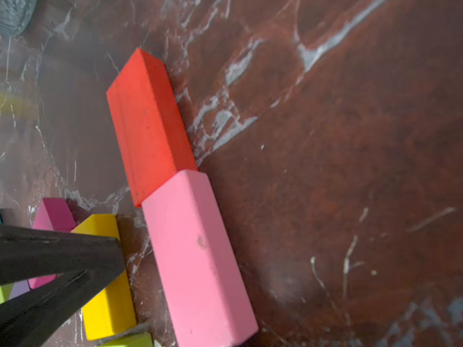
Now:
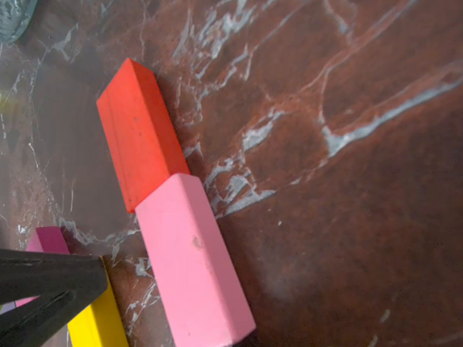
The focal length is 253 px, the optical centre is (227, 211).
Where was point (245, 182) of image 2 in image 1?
[229, 115]
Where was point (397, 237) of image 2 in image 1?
[371, 134]
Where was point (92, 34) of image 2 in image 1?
[89, 9]
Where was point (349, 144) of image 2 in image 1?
[323, 56]
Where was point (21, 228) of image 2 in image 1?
[31, 208]
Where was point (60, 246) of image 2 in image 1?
[67, 217]
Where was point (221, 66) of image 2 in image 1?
[204, 10]
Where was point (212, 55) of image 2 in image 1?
[196, 2]
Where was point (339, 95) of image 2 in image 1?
[312, 11]
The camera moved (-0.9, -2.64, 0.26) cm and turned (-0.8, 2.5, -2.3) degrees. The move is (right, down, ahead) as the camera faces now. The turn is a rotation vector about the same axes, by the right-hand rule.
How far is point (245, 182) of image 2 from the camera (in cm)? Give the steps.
In image 1: (229, 115)
Lens distortion: small, but non-square pixels can throw off triangulation
Depth by eye ≈ 9.7 cm
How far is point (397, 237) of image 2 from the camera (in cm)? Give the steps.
In image 1: (371, 134)
Lens distortion: small, but non-square pixels can throw off triangulation
Depth by eye ≈ 7.0 cm
